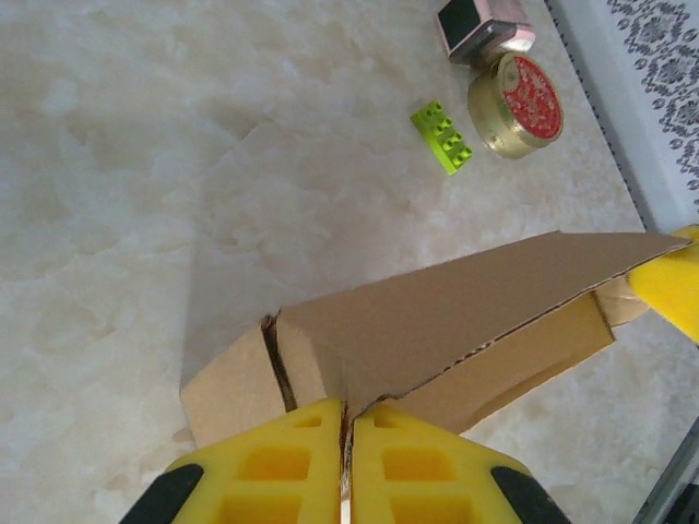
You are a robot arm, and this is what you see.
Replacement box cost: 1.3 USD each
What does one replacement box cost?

One replacement box costs 1.3 USD.

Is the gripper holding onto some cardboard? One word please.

Yes

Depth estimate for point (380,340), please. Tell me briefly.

Close to 0.101 metres.

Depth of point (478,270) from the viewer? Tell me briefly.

Looks like 0.144 metres.

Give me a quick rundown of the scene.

Yellow gripper fingers are pinching the edge of an open brown cardboard box over a beige, marbled surface. Beyond it are a lime green toy brick, a round gold and red tin and a pink item with a dark panel. A white border with a dark floral pattern runs along the top right.

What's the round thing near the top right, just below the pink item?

It's a round gold-colored tin with a red patterned top.

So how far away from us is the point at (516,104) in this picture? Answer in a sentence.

The camera is 0.404 metres from the point at (516,104).

